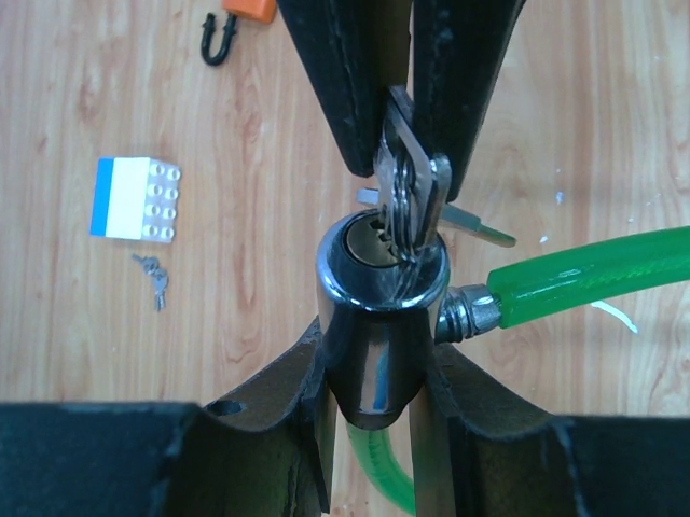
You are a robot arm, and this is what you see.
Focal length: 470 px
Q: How far from the spot at (210, 255) is the spot at (367, 168)? Answer in cm.
A: 32.5
Q: Check whether the spot at (353, 177) lies at a greater depth than the spot at (621, 325).
A: Yes
Q: Give me the depth of the spot at (419, 278). Answer in cm.
A: 7.5
